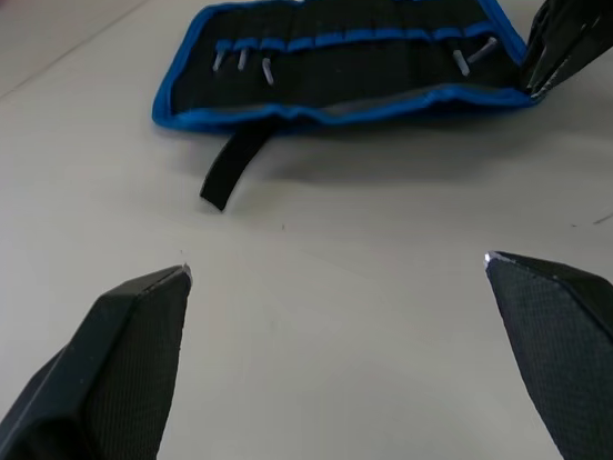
Query: How far is point [311, 41] from where the picture was taken (cm)?
Result: Roughly 28.1 cm from the viewpoint.
Query: Depth of point [209, 219] from the viewer (cm)?
Result: Depth: 19.3 cm.
Query: What's the distance to point [245, 219] from the camera position (cm)?
Result: That's 19.4 cm.
Query: For point [465, 49] and point [349, 158], which is farther from the camera?
Result: Point [465, 49].
Query: How far is point [494, 279] located from point [349, 158] (cm)?
Result: Just about 13.5 cm.
